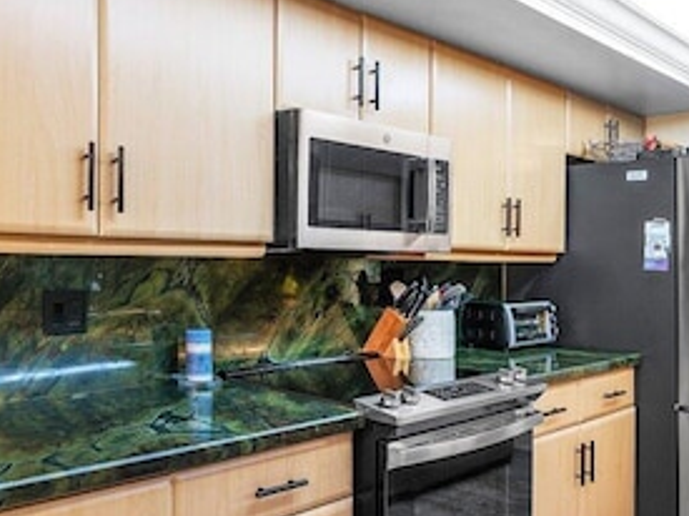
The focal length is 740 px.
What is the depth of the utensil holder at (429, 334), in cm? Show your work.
Edge pixels: (431, 310), (431, 359)
Physical size ≈ 19.1 cm
Apparent size = 359 − 310 = 49 px
Depth = focal length × physical size / apparent size = 740 × 19.1 / 49 = 288.4 cm
